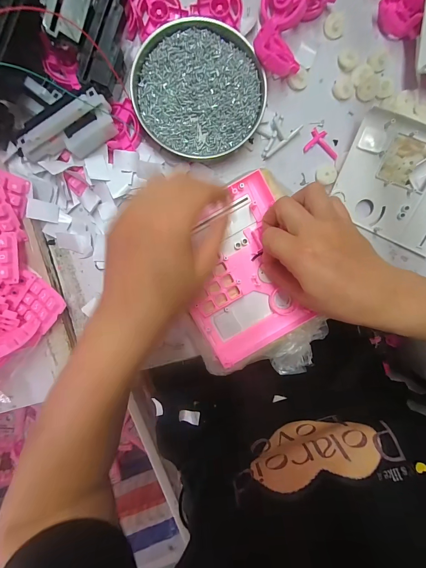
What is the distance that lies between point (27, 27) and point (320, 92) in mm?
307

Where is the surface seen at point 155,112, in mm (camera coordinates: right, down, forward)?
(-62, -185, 293)

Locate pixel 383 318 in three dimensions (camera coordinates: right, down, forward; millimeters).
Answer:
(137, 28, 218)

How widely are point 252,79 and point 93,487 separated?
1.419 ft

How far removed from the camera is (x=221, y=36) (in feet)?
0.944

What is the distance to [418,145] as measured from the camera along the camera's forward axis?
307mm

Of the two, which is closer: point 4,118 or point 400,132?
point 4,118

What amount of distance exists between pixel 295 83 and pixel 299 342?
0.952 ft

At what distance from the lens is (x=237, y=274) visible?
292 millimetres

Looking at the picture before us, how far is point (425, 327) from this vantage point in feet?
0.720

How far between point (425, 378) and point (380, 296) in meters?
0.859

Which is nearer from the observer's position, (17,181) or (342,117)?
(17,181)

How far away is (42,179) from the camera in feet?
0.962

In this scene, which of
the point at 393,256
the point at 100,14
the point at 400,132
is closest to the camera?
the point at 100,14

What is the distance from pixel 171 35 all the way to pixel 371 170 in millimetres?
258

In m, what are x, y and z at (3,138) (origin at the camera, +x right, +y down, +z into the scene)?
(-0.211, -0.146, 0.274)

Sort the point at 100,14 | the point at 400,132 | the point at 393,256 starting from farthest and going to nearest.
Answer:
the point at 393,256, the point at 400,132, the point at 100,14

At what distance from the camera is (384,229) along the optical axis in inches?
12.84

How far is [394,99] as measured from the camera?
315 millimetres

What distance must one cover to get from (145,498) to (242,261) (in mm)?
841

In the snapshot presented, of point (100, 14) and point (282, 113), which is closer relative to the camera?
point (100, 14)

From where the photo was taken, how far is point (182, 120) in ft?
0.982

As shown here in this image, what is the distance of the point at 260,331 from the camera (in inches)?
11.73
